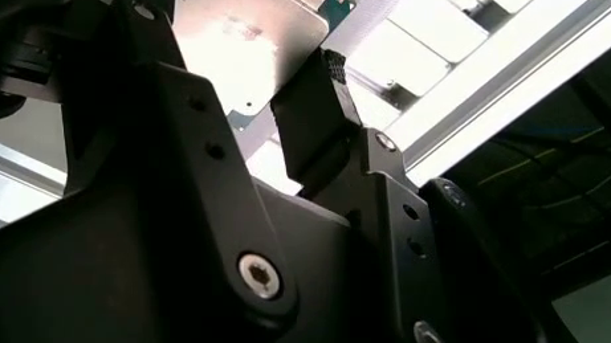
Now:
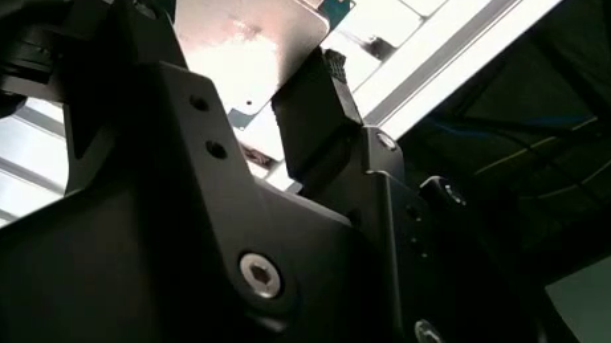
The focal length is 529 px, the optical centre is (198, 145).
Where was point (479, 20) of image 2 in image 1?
[515, 68]
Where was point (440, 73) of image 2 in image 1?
[468, 125]
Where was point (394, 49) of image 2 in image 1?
[418, 98]
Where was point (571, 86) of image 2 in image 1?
[578, 96]
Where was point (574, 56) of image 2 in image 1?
hidden
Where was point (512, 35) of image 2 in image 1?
[553, 84]
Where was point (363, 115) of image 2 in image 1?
hidden
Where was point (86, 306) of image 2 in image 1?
on the gripper
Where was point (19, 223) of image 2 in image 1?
on the gripper
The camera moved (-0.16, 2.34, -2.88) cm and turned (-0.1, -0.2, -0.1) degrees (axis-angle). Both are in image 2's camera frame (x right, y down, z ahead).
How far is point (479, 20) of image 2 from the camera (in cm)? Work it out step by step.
Match in image 1: (515, 68)
Lens distortion: small
With the camera's turn undone = (515, 68) rotated by (0.1, 0.2, 0.1) degrees = (518, 67)
Parallax in y = 67 - 20 = 47 px
Pixels from centre = 67 - 145 = -78 px
Depth = (focal length * move down - pixels from centre * move ahead) / parallax = (529 * 2.34 - (-78) * (-2.88)) / 47 = (1237.86 - 224.64) / 47 = 1013.22 / 47 = 21.6 cm
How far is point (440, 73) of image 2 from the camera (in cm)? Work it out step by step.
Match in image 1: (468, 125)
Lens distortion: small
With the camera's turn undone = (468, 125) rotated by (0.1, 0.2, 0.1) degrees = (470, 125)
Parallax in y = 125 - 73 = 52 px
Pixels from centre = 125 - 145 = -20 px
Depth = (focal length * move down - pixels from centre * move ahead) / parallax = (529 * 2.34 - (-20) * (-2.88)) / 52 = (1237.86 - 57.6) / 52 = 1180.26 / 52 = 22.7 cm
